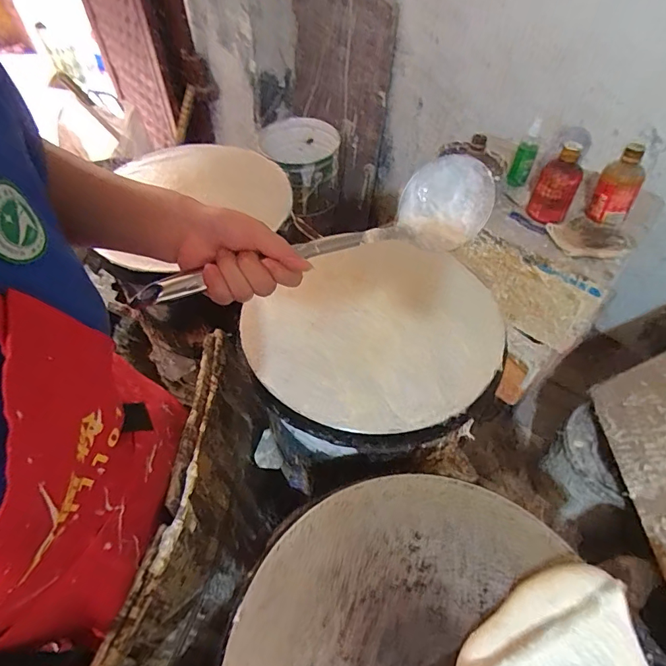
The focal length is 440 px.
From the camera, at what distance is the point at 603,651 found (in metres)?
0.404

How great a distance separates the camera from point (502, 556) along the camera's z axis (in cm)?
45.0

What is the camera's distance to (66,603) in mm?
415

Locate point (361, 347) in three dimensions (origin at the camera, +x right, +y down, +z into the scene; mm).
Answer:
(39, 21, 608)

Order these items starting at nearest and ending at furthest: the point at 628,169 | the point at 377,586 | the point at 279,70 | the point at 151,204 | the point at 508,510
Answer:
the point at 151,204, the point at 377,586, the point at 508,510, the point at 628,169, the point at 279,70

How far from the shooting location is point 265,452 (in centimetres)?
84.4

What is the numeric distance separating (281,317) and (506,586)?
1.401 ft

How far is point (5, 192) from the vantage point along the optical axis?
0.247 meters

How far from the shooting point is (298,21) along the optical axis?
1.591 meters

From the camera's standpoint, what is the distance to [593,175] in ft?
3.118

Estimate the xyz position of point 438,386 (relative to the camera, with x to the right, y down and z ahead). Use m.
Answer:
(0.139, 0.070, 0.580)

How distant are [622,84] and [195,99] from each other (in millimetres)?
1564

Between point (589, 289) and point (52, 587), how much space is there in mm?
835

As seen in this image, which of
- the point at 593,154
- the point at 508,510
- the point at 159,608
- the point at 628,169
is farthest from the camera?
the point at 593,154

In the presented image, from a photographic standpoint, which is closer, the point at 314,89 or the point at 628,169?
the point at 628,169

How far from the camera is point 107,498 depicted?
406 millimetres

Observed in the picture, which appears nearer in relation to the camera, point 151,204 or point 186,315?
point 151,204

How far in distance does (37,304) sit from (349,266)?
472mm

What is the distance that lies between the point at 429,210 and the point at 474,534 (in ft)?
1.132

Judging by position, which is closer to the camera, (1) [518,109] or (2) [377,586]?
(2) [377,586]

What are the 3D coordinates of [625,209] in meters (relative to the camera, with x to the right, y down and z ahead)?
(0.540, -0.228, 0.809)

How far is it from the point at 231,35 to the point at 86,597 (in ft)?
5.939

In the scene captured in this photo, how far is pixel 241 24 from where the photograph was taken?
1.548 meters
